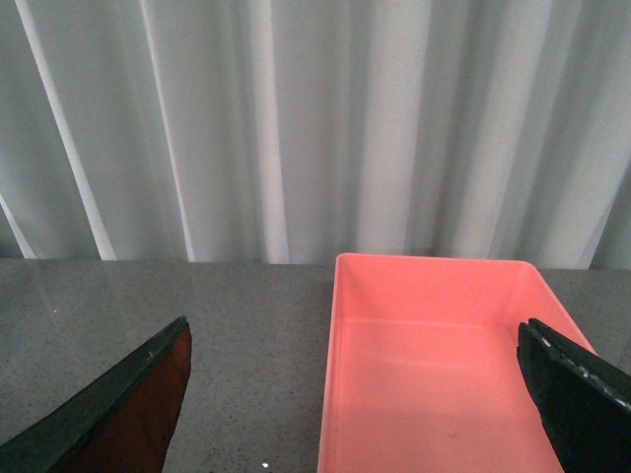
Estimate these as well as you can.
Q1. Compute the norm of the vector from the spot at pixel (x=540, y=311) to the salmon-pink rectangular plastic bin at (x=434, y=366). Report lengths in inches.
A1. Roughly 5.5 inches

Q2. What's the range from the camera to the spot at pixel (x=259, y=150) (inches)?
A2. Roughly 23.7 inches

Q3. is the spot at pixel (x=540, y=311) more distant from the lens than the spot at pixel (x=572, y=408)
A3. Yes

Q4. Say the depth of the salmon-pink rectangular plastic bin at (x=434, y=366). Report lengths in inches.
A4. Roughly 18.8 inches

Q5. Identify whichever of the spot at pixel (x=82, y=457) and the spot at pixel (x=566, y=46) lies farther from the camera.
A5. The spot at pixel (x=566, y=46)

